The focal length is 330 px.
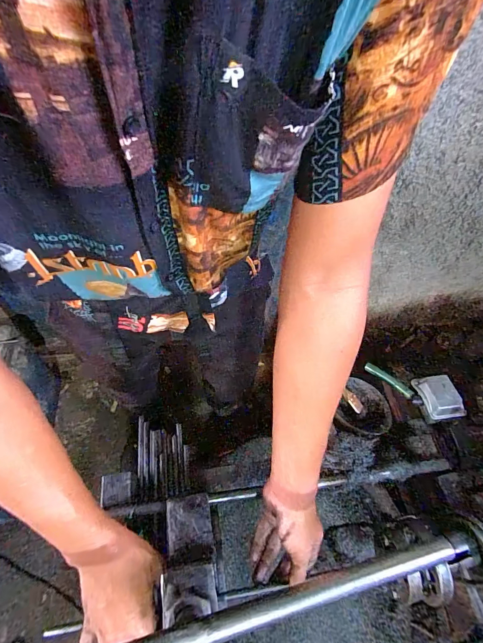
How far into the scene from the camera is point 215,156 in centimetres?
21.3

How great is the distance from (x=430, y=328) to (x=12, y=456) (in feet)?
4.962

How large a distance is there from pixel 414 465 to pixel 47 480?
1.616ft

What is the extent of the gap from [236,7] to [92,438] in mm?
554

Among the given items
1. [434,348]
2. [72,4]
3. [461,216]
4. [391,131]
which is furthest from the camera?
[434,348]

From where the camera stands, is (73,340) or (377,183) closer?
(377,183)

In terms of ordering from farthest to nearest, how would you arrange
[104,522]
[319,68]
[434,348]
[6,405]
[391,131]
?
[434,348]
[104,522]
[6,405]
[391,131]
[319,68]

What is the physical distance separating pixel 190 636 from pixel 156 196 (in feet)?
1.075

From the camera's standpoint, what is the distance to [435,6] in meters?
0.171

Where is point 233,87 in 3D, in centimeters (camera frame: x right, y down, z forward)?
(-0.4, -12.6, 18.0)

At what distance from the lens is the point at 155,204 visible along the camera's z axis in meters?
0.256

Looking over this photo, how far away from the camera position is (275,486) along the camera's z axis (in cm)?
38.1

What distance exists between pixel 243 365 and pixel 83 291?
32.2cm

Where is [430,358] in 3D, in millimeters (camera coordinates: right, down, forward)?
(804, 156, 1420)

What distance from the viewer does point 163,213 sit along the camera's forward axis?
0.269m

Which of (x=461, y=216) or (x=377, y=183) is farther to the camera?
(x=461, y=216)

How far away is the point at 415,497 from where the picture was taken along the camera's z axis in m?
0.496

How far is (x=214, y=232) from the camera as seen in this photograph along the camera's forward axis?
28.8 centimetres

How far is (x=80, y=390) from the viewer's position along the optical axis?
0.533 meters

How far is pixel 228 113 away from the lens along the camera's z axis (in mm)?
191

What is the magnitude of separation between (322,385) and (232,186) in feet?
0.650

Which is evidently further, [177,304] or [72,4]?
[177,304]

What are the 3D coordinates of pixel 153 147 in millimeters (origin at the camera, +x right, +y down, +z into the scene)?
(-57, -113, 216)
